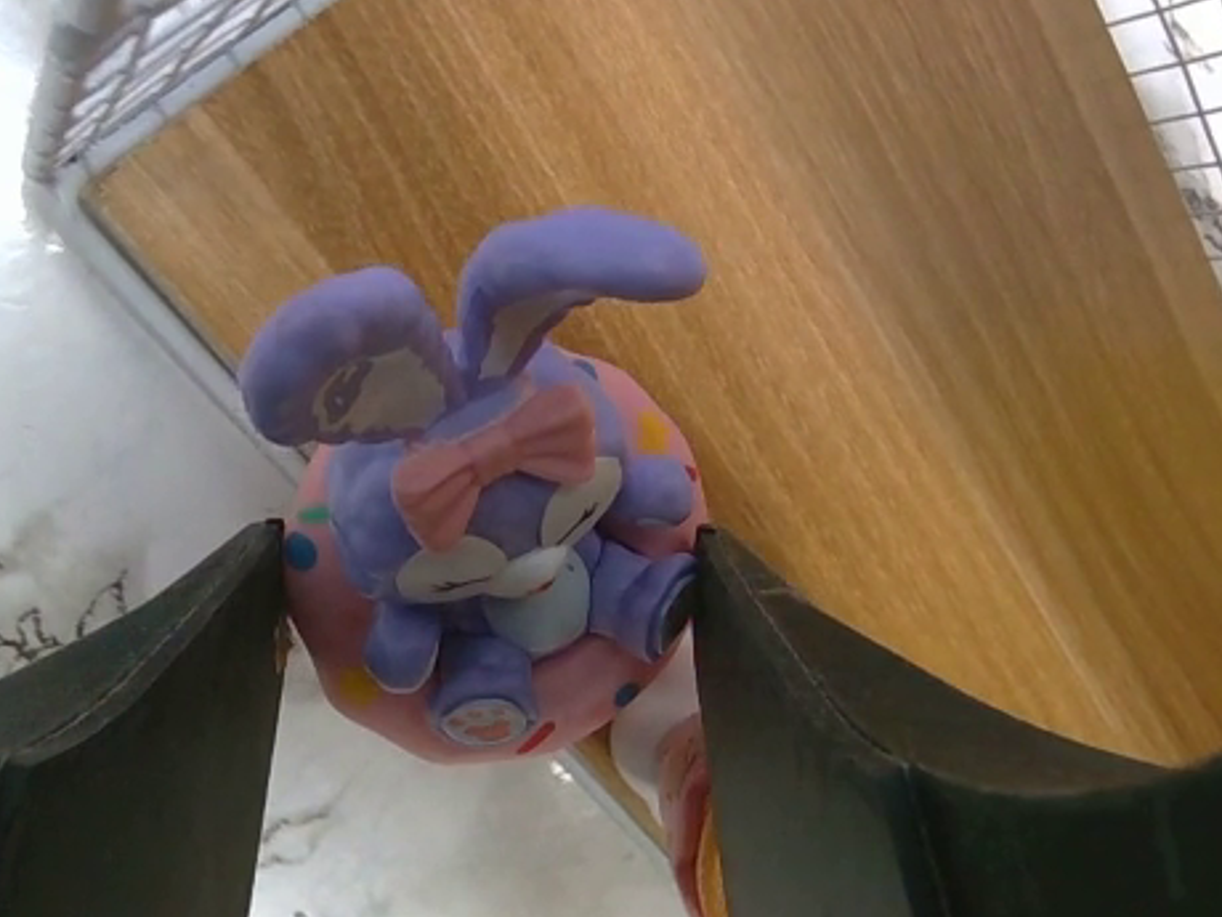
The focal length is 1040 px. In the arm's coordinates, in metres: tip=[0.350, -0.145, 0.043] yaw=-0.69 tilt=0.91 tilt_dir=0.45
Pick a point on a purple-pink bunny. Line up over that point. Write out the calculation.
Purple-pink bunny: pixel (487, 466)
Going straight down, the gripper lands at: (493, 555)
Error right in the picture ≈ -0.015 m
Error up in the picture ≈ 0.016 m
Picture right, in the arm's axes = (cos(yaw), sin(yaw)) = (cos(-0.69), sin(-0.69)) = (0.771, -0.637)
Picture up, in the arm's axes = (-sin(yaw), cos(yaw)) = (0.637, 0.771)
Move = error right · picture right + error up · picture up = -0.015 · (0.771, -0.637) + 0.016 · (0.637, 0.771) = (-0.001, 0.022) m
Target = tip + move = (0.350, -0.145) + (-0.001, 0.022) = (0.349, -0.123) m
Length of the move = √((-0.001)² + 0.022²) = 0.022 m
Lined up before moving (within 0.02 m)? 0.022 ≥ 0.02, so no
